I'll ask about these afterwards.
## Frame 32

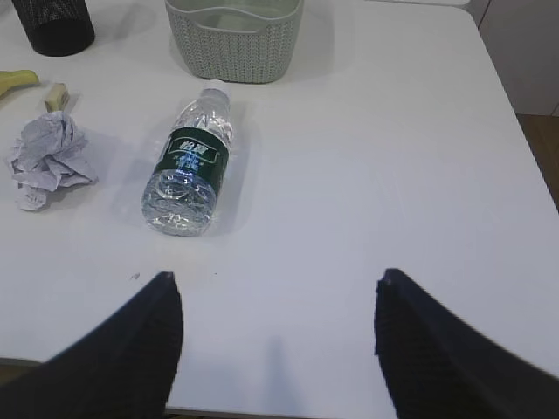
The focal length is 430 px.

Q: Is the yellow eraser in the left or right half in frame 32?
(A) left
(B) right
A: (A) left
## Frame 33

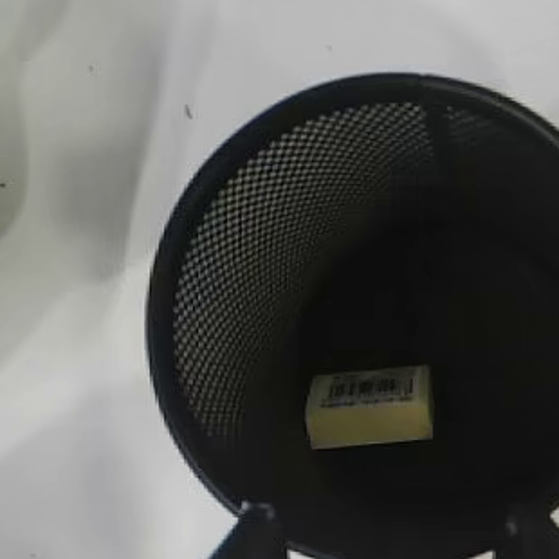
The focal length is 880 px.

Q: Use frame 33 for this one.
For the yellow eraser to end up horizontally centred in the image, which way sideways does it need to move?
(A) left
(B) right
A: (A) left
